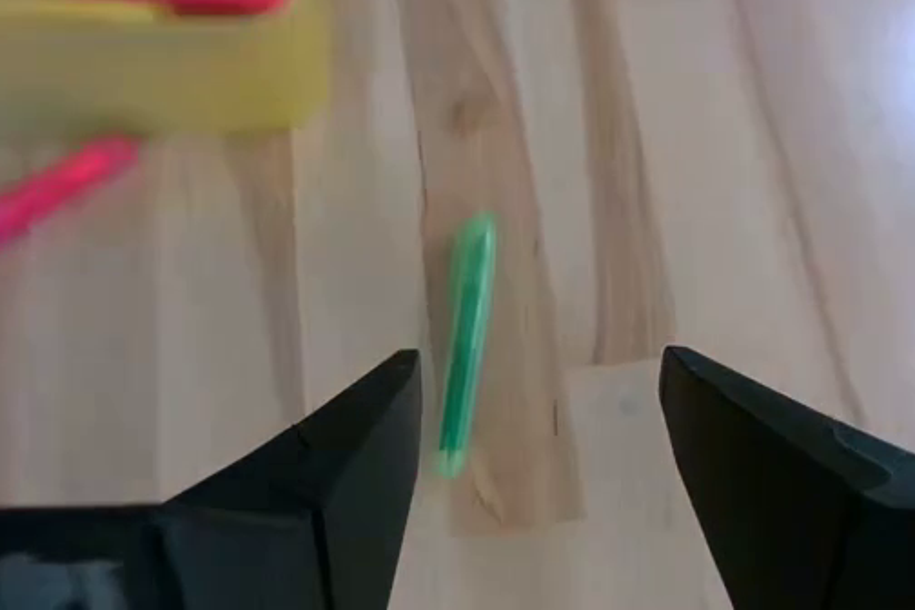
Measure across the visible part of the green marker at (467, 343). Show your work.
Physical size ≈ 9.0 cm
Edges: (457, 475), (477, 214)
Apparent size = √((477 - 457)² + (475 - 214)²) = 262 px
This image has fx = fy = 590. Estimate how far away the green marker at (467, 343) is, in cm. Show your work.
Distance = focal length × physical size / apparent size = 590 × 9.0 / 262 = 20.3 cm
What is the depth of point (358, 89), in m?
0.22
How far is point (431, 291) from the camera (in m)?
0.21
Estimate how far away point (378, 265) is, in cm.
20.8
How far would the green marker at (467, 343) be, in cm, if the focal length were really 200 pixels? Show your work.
Distance = focal length × physical size / apparent size = 200 × 9.0 / 262 = 6.9 cm
